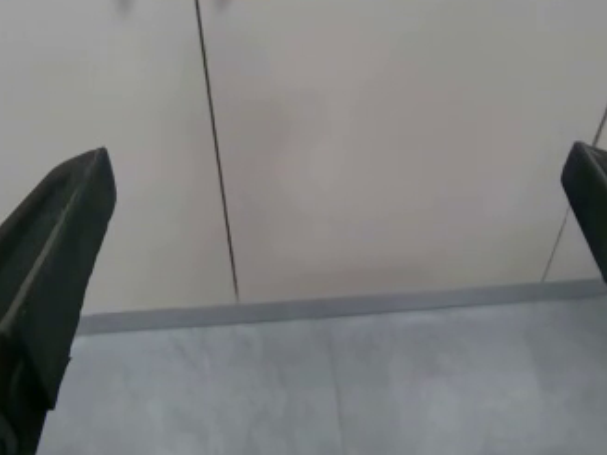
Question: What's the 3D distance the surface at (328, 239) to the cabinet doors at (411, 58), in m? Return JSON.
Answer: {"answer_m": 0.266}

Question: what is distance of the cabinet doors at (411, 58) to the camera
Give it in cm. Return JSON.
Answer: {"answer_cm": 56.6}

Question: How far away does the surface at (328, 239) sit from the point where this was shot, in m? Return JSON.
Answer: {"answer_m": 0.750}

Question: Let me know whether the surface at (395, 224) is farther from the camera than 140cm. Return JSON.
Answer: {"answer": false}

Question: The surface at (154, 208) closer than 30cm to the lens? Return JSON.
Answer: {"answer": false}

